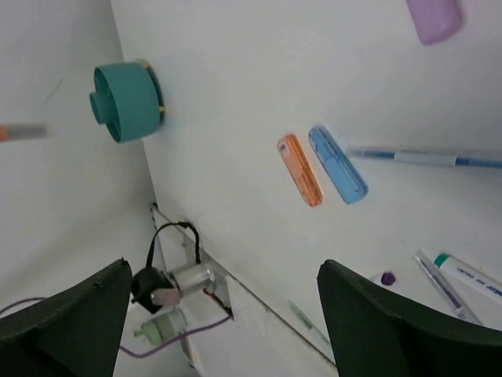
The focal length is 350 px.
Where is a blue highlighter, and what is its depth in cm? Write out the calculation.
Location: (343, 173)
Edges: (312, 129), (359, 199)
Apparent span = √((359 − 312)² + (199 − 129)²) = 84 px
Actual span ≈ 8.4 cm
Distance from the camera = focal length × actual span ÷ apparent span = 350 × 8.4 ÷ 84 = 35.0 cm
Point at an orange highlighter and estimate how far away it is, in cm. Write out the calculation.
Location: (290, 150)
Edges: (284, 136), (316, 205)
Apparent span = √((316 − 284)² + (205 − 136)²) = 76 px
Actual span ≈ 8.4 cm
Distance from the camera = focal length × actual span ÷ apparent span = 350 × 8.4 ÷ 76 = 38.7 cm
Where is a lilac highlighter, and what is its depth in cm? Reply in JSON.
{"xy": [437, 18], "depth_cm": 21.7}
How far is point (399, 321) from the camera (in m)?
0.081
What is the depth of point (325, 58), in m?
0.313
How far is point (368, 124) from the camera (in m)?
0.299
